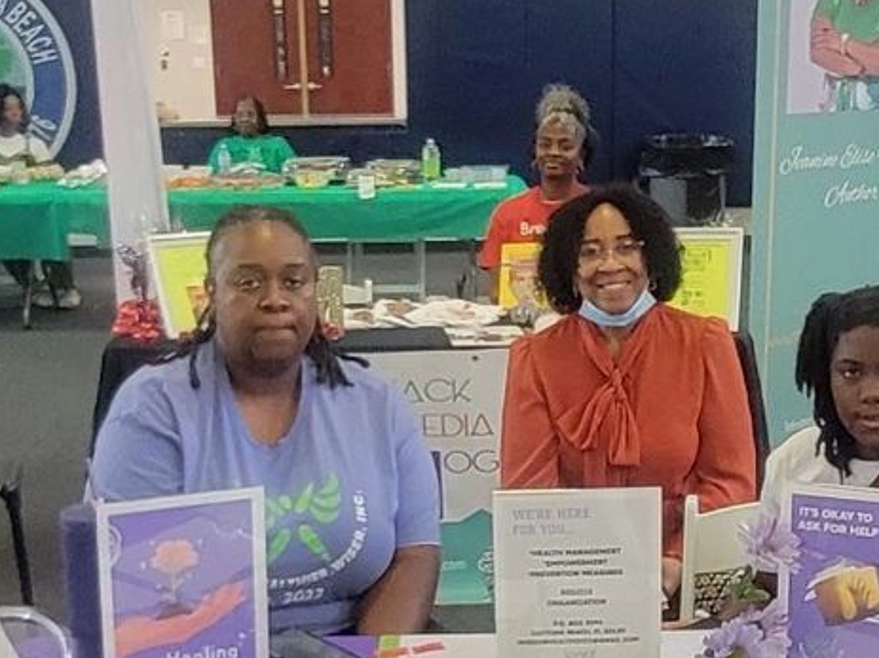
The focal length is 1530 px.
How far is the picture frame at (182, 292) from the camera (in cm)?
371.7
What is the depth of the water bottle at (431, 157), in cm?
728.1
